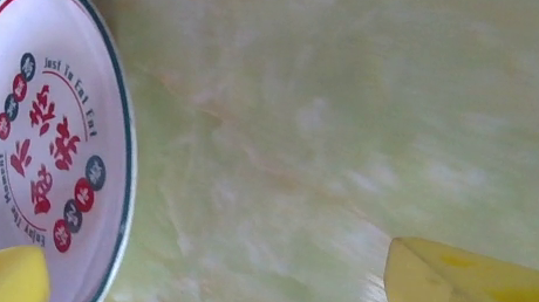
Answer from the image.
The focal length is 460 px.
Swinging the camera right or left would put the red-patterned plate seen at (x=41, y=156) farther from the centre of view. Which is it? right
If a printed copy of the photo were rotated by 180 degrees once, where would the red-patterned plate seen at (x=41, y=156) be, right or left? right
